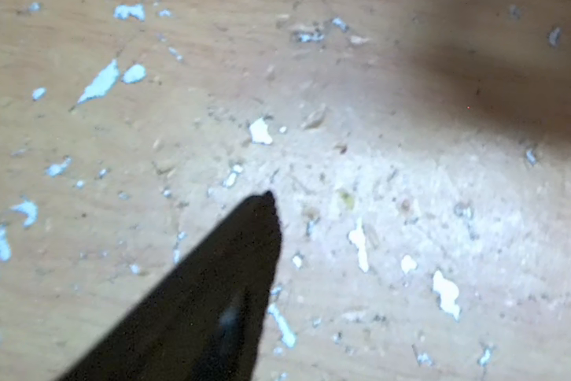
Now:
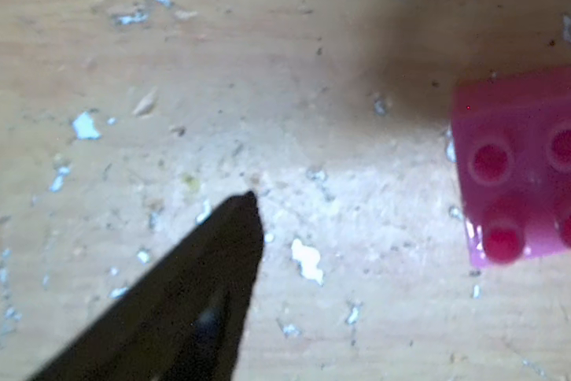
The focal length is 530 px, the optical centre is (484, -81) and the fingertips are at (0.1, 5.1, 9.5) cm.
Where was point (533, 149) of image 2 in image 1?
out of view
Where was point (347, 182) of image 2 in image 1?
[492, 223]
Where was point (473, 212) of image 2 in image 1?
out of view
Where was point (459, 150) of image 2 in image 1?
out of view
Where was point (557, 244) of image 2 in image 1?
out of view
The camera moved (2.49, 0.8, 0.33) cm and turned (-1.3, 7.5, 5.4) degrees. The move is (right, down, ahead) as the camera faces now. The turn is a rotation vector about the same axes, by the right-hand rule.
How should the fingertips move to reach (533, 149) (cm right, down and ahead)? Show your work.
In image 1: out of view, so can't triangulate
Depth: about 11.1 cm
Right of the camera: about 1.0 cm
Down from the camera: about 4.5 cm
Offset = (right, down, depth) - fingertips = (1.0, 4.5, 11.1) - (0.1, 5.1, 9.5) = (0.9, -0.6, 1.6) cm
Between the fingers? no
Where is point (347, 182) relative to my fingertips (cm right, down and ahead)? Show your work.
In image 1: (492, 223)
Lens distortion: small
Corrected for the turn = (492, 223) rotated by (1.3, -7.5, -5.4) degrees = (451, 209)
Shift in x = 451 - 347 = 104 px
Pixels from centre = 451 - 484 = -33 px
Depth = (focal length * move right - pixels from centre * move ahead) / shift = (530 * 2.49 - (-33) * 0.33) / 104 = (1319.7 - (-10.89)) / 104 = 1330.59 / 104 = 12.8 cm
Right of the camera: about -3.3 cm
Down from the camera: about 5.9 cm
Offset = (right, down, depth) - fingertips = (-3.3, 5.9, 12.8) - (0.1, 5.1, 9.5) = (-3.4, 0.8, 3.3) cm
Between the fingers? no
